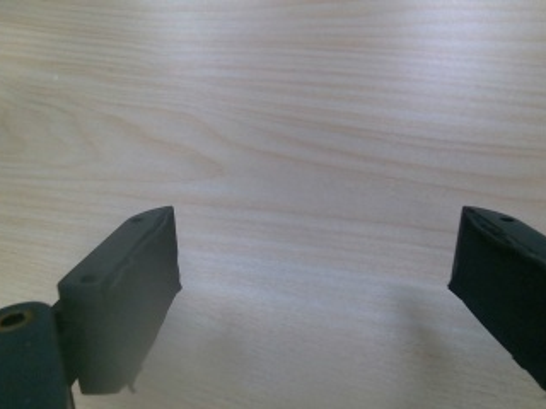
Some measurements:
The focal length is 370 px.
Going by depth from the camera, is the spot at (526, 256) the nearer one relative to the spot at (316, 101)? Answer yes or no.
Yes

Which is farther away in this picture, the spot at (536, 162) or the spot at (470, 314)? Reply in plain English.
The spot at (536, 162) is the more distant one.

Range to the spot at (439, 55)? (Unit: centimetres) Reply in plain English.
Roughly 17.9 cm.

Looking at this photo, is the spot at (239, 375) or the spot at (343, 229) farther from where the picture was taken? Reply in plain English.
The spot at (343, 229), it's more distant.

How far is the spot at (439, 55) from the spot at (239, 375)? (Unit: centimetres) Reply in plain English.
Best guess: 16.9 cm.

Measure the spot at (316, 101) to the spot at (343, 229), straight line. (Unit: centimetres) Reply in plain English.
The distance is about 6.6 cm.

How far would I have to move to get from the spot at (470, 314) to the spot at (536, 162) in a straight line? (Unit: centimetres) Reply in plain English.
Best guess: 7.2 cm.

